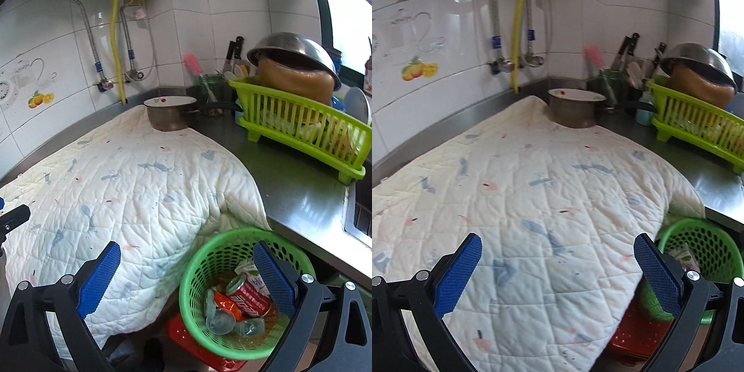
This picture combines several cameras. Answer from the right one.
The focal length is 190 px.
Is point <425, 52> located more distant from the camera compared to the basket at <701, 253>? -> no
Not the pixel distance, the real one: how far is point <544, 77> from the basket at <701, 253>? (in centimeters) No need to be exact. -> Straight line: 83 cm.
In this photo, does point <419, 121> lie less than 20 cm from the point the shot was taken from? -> no
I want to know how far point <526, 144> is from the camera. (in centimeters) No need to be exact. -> Depth: 51 cm.
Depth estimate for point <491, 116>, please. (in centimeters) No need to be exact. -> About 53 cm.
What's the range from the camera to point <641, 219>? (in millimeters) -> It's about 312 mm away.
